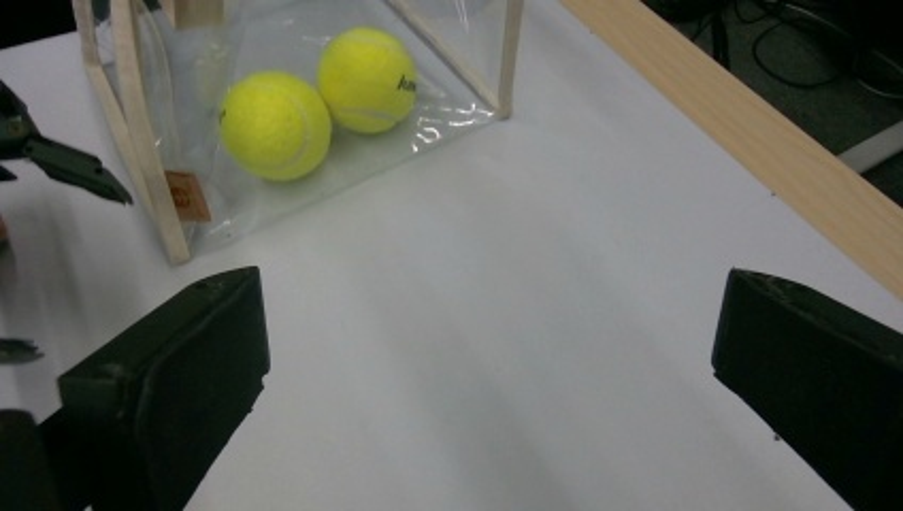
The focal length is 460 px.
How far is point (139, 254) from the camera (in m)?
0.284
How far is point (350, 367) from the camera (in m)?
0.256
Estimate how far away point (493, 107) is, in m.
0.347
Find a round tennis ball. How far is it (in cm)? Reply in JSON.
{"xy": [367, 69], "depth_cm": 28.9}
